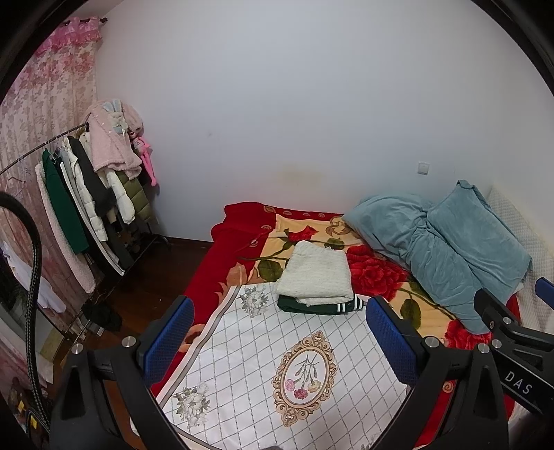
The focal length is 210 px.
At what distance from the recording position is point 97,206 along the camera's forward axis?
36.65 inches

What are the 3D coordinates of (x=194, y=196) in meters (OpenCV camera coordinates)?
(-0.671, -0.308, 1.593)

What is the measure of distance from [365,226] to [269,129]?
2.647ft

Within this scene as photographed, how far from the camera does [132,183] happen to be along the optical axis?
121.0 centimetres

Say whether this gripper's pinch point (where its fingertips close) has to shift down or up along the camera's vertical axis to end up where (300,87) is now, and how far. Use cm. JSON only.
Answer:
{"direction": "up", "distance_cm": 87.9}

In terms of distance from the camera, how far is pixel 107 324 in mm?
1109

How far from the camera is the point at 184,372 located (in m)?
0.595

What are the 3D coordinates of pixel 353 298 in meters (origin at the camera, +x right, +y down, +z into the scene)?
(0.302, 0.256, 0.789)

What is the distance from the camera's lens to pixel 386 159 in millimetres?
1140

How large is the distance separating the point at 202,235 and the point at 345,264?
138.1cm

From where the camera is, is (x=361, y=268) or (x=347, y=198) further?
(x=347, y=198)

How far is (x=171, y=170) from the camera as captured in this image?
4.871 feet

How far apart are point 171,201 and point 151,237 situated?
1.580 feet

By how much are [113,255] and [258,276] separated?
42.37 inches

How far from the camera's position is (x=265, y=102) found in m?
1.086

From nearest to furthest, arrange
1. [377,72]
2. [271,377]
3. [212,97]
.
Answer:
[271,377]
[377,72]
[212,97]

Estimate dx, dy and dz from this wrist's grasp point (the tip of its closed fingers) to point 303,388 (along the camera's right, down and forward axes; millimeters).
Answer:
(87, 485, 444)

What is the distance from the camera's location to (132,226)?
177.2 cm

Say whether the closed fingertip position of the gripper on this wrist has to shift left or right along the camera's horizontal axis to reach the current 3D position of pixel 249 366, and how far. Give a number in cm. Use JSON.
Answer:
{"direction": "left", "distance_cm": 10.0}

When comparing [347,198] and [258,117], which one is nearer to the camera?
[258,117]

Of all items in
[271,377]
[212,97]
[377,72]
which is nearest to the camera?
[271,377]

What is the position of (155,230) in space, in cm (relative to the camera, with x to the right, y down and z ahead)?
(-124.3, -4.0, 189.9)

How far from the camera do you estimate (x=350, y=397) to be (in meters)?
0.521

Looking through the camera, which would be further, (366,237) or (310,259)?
(366,237)

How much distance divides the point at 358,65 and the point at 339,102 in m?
0.269

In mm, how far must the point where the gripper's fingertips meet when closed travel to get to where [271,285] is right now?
854

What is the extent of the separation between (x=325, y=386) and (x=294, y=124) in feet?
4.282
